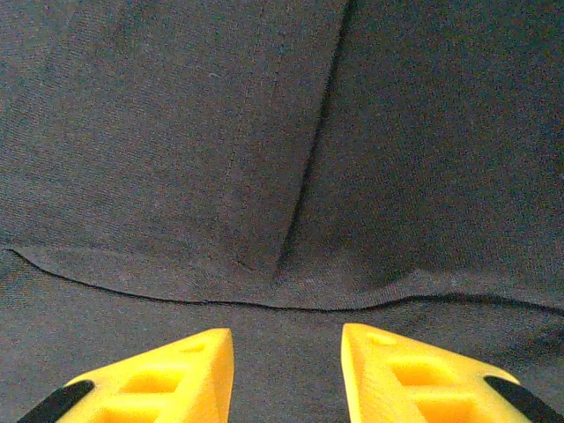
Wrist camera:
Q1. Calculate the distance from the surface at <291, 256> to the surface at <244, 213>. Roughly is fine.
A1. 2 cm

Q2. Give the depth of the surface at <204, 118> relative to the camera.
(1) 19 cm (2) 11 cm
A2. 2

Q3. How distant is the surface at <498, 283> from the surface at <382, 144>?
(1) 12 cm (2) 3 cm (3) 6 cm (4) 2 cm
A3. 3

